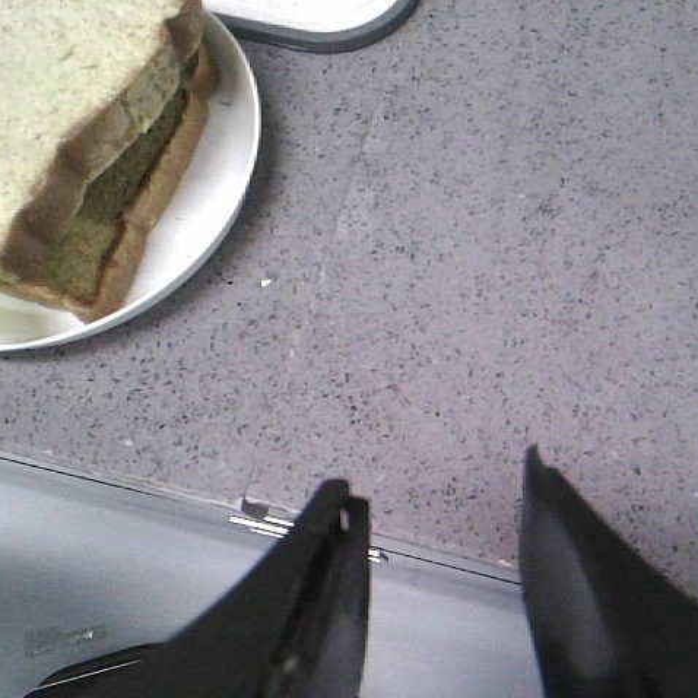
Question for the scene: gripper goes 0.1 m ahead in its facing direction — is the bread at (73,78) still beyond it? yes
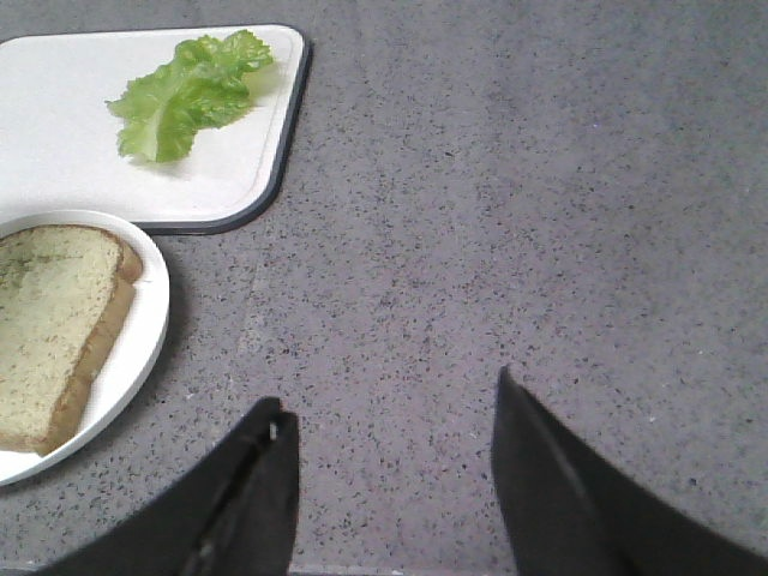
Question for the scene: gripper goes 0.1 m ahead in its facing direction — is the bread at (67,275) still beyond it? yes
